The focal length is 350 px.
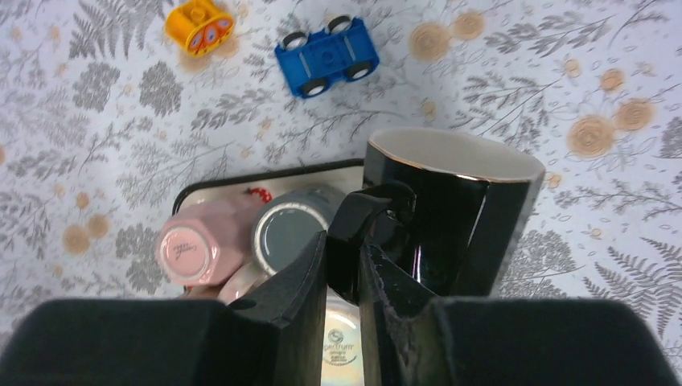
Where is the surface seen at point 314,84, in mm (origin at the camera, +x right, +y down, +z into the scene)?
(-28, -108, 334)

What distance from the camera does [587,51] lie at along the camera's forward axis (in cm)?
32.6

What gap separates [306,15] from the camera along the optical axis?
0.370 m

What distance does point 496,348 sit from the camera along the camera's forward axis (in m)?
0.031

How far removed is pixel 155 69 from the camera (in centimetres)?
40.7

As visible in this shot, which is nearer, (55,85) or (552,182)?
(552,182)

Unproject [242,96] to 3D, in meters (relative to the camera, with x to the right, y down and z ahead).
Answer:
(-0.115, -0.113, 0.391)

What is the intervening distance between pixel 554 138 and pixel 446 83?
0.118 meters

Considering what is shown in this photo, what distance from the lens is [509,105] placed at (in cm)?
34.3

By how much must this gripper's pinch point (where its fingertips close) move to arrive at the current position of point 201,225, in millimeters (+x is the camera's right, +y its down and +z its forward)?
(-118, 6, 140)

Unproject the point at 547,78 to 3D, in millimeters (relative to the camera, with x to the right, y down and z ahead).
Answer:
(197, -115, 334)

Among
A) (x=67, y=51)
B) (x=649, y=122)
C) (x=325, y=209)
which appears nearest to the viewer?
(x=325, y=209)

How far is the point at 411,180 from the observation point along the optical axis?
0.141 m

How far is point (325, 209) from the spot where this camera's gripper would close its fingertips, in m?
0.146

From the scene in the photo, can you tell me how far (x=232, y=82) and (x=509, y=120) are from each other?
11.76 inches

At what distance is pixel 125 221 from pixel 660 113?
589 millimetres

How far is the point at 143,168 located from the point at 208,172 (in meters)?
0.087

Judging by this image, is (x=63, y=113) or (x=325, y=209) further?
(x=63, y=113)

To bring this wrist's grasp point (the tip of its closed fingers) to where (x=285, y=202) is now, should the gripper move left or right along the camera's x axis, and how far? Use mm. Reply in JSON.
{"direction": "left", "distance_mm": 49}

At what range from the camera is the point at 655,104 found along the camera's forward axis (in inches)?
12.59

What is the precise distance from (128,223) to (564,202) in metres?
0.498

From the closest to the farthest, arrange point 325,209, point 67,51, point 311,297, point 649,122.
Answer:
point 311,297 → point 325,209 → point 649,122 → point 67,51

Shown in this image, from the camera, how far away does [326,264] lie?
0.129 metres

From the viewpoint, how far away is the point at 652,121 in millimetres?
321

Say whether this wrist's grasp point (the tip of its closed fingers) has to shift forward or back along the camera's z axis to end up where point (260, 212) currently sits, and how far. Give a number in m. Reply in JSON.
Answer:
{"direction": "forward", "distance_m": 0.157}

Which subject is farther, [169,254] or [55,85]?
[55,85]

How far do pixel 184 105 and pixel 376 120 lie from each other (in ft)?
0.741
